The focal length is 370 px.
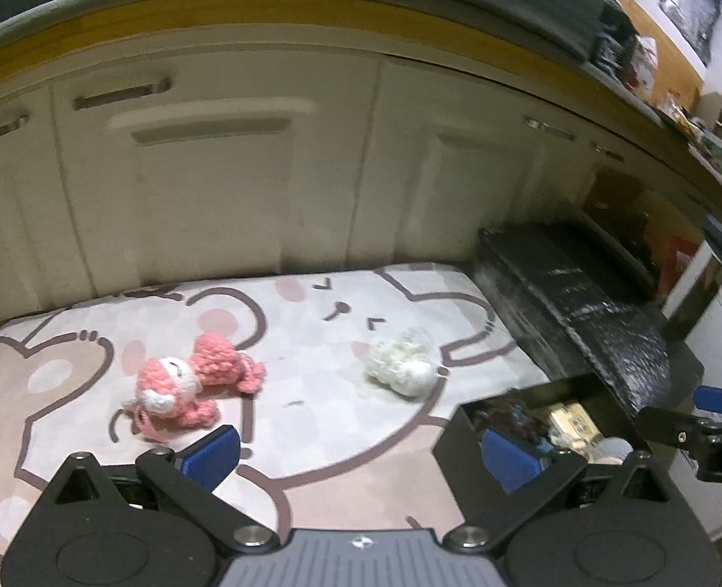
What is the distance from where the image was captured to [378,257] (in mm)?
528

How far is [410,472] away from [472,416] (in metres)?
0.076

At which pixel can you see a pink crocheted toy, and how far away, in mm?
[192,384], 288 mm

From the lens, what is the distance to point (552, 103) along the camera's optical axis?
429mm

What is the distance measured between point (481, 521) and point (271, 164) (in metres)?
0.399

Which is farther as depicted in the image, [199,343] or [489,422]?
[199,343]

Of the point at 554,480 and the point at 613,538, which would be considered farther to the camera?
the point at 554,480

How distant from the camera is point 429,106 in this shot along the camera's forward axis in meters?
0.397

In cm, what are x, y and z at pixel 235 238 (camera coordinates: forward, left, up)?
(43.1, 15.4, 7.1)

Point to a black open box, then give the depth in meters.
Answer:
(453, 442), 0.277 meters

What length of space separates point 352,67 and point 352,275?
268mm

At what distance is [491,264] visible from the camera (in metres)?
0.504

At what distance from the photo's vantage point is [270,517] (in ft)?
0.784

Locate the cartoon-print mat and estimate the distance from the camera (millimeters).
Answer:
(313, 427), 314 millimeters

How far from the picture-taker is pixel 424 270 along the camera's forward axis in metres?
0.538

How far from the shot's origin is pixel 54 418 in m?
0.258

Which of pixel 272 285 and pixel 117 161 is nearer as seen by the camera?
pixel 117 161

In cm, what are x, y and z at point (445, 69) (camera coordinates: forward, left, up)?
(36.5, -9.7, 26.7)

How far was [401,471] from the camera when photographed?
290 millimetres

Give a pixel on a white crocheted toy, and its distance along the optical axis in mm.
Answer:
(402,365), 347 mm

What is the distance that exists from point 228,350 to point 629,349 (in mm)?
454
